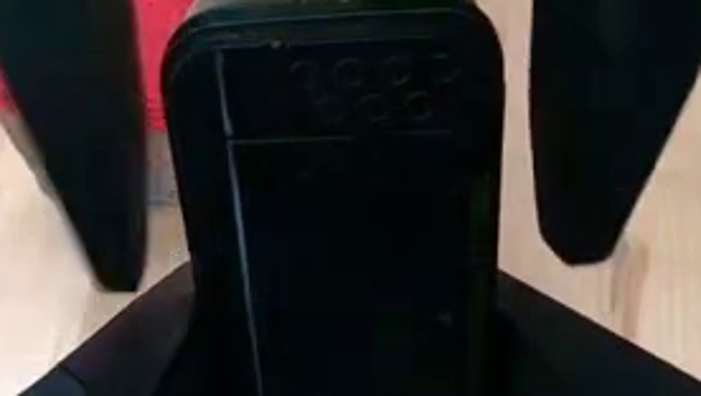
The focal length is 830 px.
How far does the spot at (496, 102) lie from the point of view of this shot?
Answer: 7.4 cm
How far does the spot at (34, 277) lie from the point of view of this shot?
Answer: 28.6 cm
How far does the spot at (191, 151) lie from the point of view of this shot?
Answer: 7.5 cm
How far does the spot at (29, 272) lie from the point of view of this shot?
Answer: 28.7 cm
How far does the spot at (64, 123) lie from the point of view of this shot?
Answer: 7.3 cm
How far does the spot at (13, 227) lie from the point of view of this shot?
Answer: 29.1 cm
